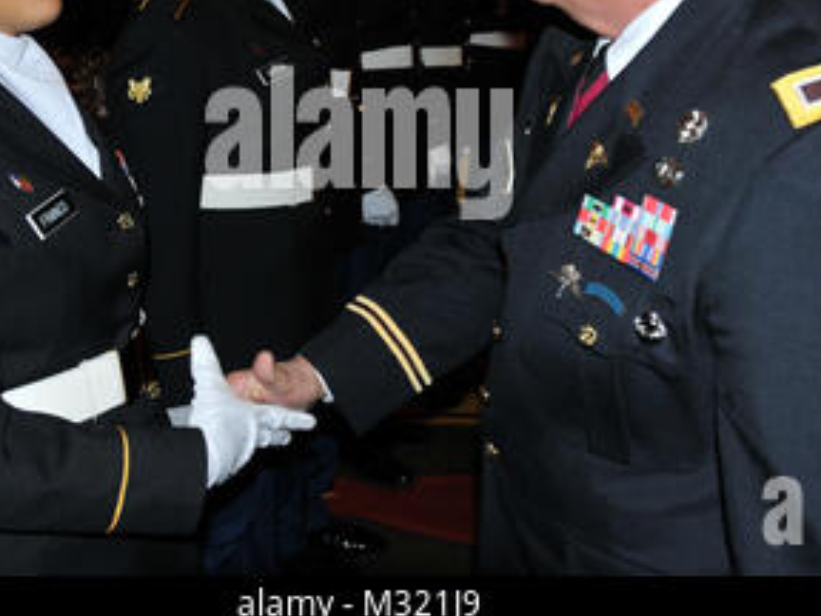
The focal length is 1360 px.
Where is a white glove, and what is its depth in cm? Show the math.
Pixel: (232, 417)
Edges: (192, 340), (260, 446)
Size in pixels = √((260 − 192)² + (446 − 340)²) = 126 px
Real size ≈ 13.6 cm
Distance = focal length × real size / size in pixels = 1360 × 13.6 / 126 = 146.8 cm
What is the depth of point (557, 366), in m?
1.25
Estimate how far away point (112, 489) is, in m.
1.33
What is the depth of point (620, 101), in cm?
126.5
